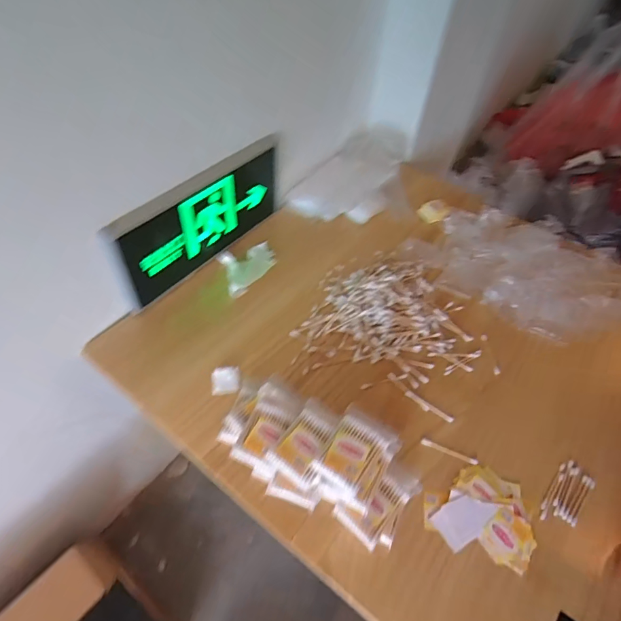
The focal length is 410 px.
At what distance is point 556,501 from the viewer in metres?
0.51

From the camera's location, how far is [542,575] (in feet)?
1.53

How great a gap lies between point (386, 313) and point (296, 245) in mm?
242

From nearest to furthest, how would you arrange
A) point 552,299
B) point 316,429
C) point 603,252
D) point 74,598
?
point 316,429 < point 74,598 < point 552,299 < point 603,252

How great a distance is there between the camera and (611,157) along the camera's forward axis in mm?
1575

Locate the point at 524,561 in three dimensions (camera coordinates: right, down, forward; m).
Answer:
(0.241, 0.284, 0.464)

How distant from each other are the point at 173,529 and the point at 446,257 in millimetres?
846

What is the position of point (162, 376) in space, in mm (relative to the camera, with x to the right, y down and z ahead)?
(-221, 98, 612)

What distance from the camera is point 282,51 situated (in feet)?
2.57

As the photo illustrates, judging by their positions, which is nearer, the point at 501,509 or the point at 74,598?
the point at 501,509

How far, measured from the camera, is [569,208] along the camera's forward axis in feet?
4.95

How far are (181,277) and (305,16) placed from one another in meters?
0.45

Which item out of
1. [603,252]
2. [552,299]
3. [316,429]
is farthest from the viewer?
[603,252]

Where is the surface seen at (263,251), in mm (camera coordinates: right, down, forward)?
(-85, -108, 746)

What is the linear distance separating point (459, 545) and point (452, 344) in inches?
11.33

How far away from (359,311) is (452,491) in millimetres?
281

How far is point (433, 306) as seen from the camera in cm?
70.8

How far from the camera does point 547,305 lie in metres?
0.71

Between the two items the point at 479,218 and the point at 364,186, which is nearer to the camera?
the point at 479,218

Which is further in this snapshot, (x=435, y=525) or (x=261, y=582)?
(x=261, y=582)

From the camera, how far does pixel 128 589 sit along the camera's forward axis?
76.7cm

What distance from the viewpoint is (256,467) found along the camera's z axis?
47.3 cm

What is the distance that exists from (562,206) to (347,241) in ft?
3.75
